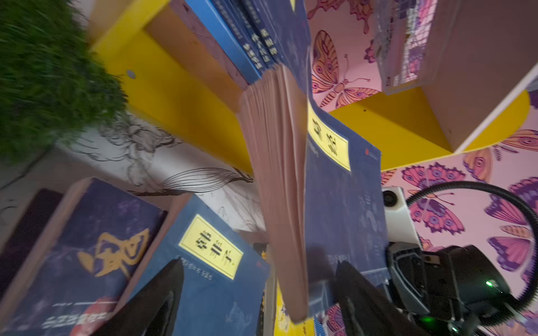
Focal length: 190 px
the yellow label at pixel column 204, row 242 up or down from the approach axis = down
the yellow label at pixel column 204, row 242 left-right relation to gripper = left
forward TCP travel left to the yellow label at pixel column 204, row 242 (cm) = 7.7
